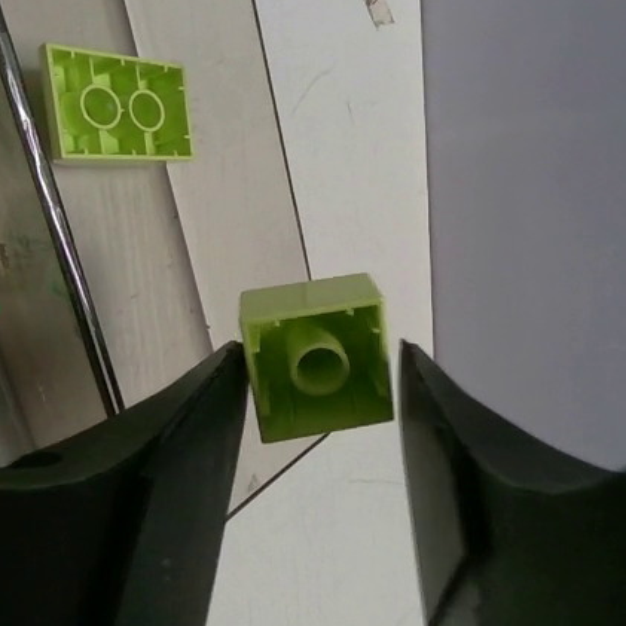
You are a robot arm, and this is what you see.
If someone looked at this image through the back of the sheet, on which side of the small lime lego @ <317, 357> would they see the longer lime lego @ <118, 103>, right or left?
right
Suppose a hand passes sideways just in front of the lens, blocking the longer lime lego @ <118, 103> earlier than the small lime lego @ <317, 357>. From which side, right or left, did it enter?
left
